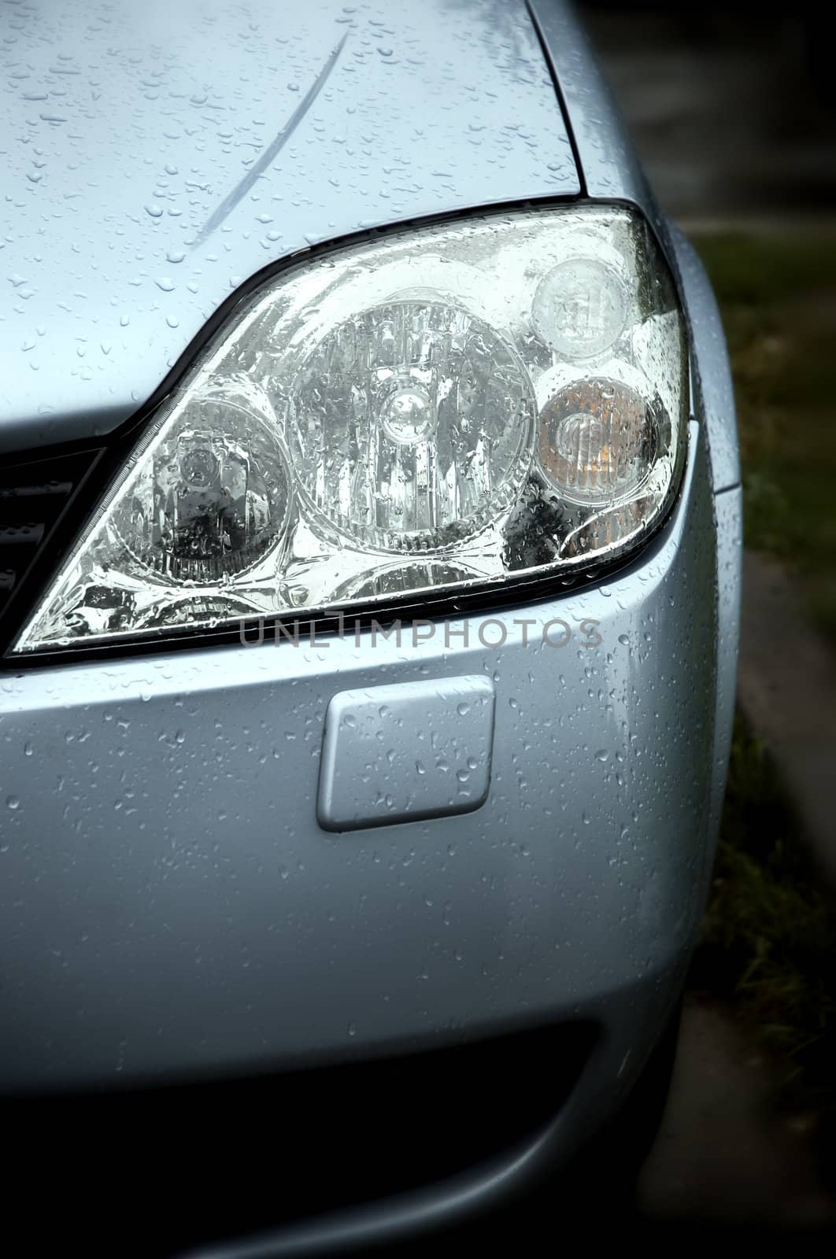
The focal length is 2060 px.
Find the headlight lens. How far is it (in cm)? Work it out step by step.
Location: (398, 433)
Endpoints: (15, 650), (680, 312)
Size in the image = sqrt((680 - 15)^2 + (650 - 312)^2) = 746 px
True size ≈ 50.0 cm
Depth = focal length * true size / size in the image = 2060 * 50.0 / 746 = 138.1 cm
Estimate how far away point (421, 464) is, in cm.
137.9
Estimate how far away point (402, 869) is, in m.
1.322
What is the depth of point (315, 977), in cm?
133.1
